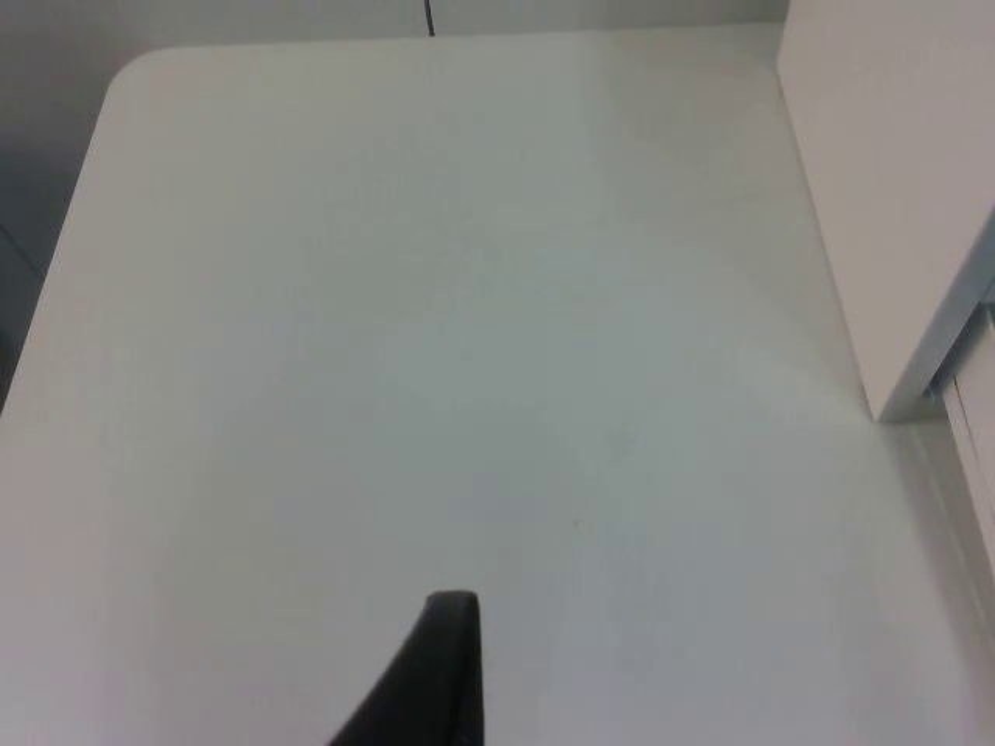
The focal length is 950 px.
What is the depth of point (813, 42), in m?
0.527
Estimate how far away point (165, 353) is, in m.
0.520
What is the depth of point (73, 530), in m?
0.467
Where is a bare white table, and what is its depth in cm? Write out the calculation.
Location: (468, 344)
Edge pixels: (13, 385), (857, 385)
Size in pixels = 857 − 13 = 844 px
Physical size ≈ 44.2 cm
Distance = focal length × physical size ÷ size in pixels = 950 × 44.2 ÷ 844 = 49.8 cm
